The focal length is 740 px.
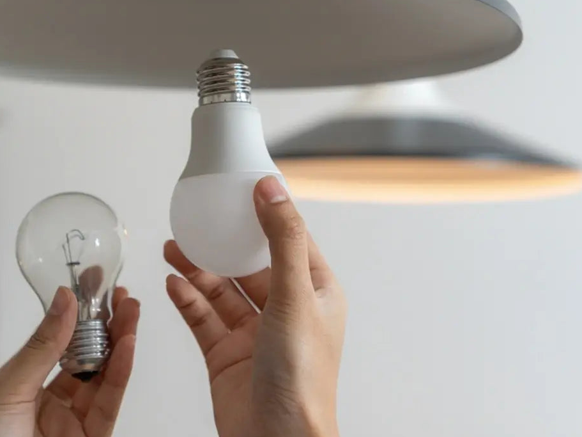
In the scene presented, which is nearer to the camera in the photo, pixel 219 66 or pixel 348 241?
pixel 219 66

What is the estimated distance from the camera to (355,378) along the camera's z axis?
47.9 inches

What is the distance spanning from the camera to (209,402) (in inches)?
44.5

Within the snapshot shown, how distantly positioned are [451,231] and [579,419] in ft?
1.29

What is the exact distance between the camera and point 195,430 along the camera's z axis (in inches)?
44.8

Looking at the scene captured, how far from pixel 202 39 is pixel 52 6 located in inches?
3.2

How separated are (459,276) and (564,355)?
0.23 metres

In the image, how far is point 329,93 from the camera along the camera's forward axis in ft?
4.10

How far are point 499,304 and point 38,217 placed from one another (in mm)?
913

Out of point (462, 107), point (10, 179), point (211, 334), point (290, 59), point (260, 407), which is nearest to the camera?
point (290, 59)

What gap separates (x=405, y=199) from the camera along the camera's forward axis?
817mm

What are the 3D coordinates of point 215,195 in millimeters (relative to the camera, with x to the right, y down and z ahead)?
(-40, -12, 389)

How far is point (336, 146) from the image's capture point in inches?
22.3

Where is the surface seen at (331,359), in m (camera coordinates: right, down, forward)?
(0.03, 0.10, 0.51)

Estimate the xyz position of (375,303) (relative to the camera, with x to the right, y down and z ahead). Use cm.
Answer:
(14, 14, 123)

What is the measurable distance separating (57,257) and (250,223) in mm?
217

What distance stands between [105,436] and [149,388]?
0.46 meters

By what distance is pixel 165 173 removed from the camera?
1.13 meters

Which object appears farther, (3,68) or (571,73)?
(571,73)

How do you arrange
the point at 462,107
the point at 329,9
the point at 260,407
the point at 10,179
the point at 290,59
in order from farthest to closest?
the point at 462,107
the point at 10,179
the point at 260,407
the point at 290,59
the point at 329,9

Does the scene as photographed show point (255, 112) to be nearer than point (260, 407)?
Yes

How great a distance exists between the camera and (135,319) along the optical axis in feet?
2.01

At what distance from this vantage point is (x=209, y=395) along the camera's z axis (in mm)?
1132
